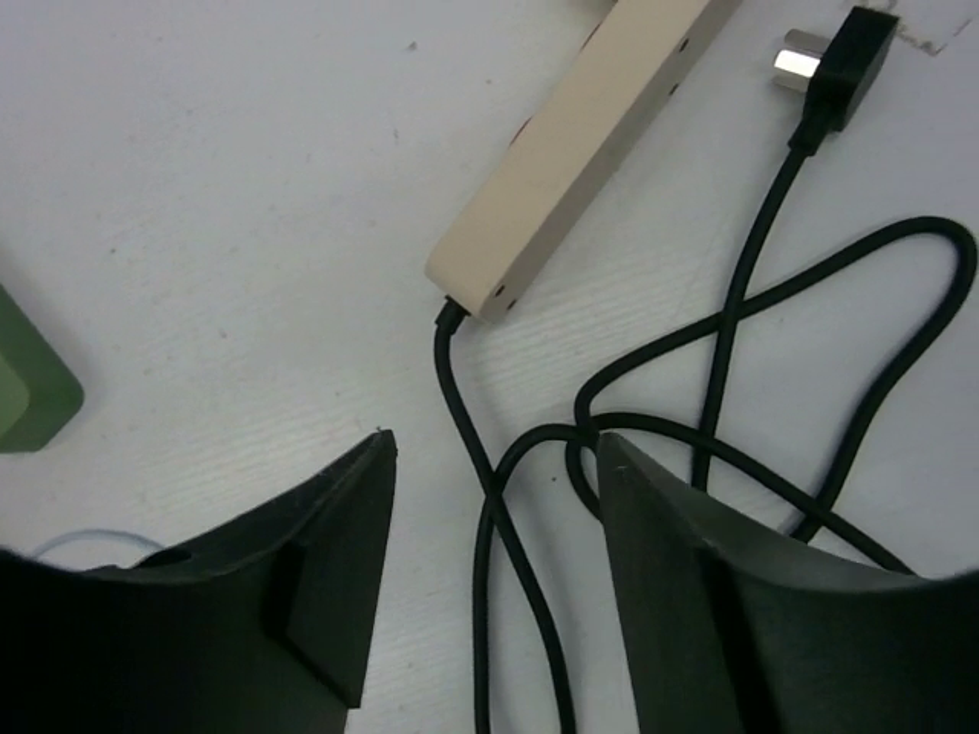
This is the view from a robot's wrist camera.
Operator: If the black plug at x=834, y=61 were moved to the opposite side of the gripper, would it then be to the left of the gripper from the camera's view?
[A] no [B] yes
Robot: B
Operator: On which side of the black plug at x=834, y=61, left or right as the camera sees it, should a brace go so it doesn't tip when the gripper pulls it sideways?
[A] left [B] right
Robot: A
